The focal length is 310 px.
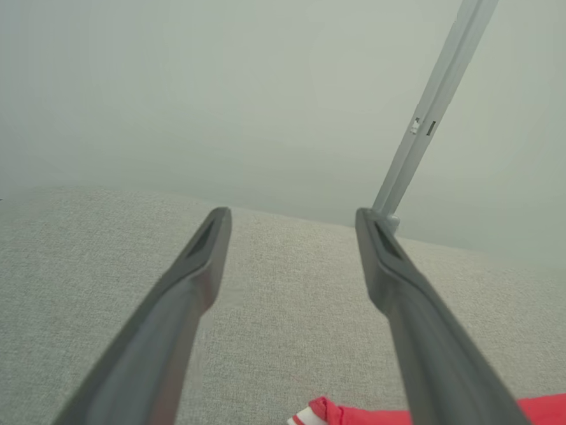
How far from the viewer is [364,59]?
2.012 ft

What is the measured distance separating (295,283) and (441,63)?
1.870ft

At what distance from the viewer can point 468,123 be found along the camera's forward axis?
695 millimetres

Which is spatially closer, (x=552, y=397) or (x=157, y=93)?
(x=552, y=397)

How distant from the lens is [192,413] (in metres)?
0.221

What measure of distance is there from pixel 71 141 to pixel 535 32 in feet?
3.371

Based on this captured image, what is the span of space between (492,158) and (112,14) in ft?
2.935

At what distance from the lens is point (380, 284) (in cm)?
8.1

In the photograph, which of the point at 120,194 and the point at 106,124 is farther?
the point at 106,124

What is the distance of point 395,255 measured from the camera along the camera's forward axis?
0.085 m

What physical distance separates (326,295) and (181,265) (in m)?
0.280

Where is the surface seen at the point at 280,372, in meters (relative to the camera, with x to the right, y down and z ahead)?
(-0.001, 0.132, 0.259)

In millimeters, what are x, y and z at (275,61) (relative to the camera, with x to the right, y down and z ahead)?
(-14, -307, 613)

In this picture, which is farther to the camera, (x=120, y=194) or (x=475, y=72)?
(x=475, y=72)

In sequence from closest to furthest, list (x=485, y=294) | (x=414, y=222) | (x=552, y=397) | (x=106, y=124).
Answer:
1. (x=552, y=397)
2. (x=485, y=294)
3. (x=106, y=124)
4. (x=414, y=222)

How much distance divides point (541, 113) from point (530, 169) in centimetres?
14.5

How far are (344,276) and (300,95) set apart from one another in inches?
16.97

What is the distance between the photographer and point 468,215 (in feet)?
2.733

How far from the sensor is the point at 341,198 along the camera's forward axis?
0.791 m

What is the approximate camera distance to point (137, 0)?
54.6 cm

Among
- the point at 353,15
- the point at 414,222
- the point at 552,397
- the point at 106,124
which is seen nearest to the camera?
the point at 552,397

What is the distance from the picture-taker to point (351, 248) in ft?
1.430

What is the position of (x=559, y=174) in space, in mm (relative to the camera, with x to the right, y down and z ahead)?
(720, -97, 768)
